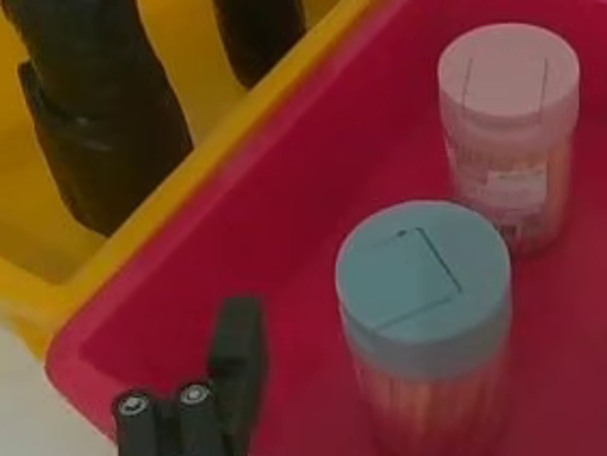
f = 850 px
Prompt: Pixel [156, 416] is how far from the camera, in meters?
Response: 0.152 meters or so.

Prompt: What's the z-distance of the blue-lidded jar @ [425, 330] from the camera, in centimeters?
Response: About 22.5 centimeters.

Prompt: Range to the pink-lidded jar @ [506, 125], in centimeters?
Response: 27.5 centimeters, roughly.

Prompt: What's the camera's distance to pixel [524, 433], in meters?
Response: 0.288 meters or so.

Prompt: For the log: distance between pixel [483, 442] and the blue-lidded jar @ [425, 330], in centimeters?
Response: It's about 6.8 centimeters.

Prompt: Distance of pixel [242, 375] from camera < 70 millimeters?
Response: No.

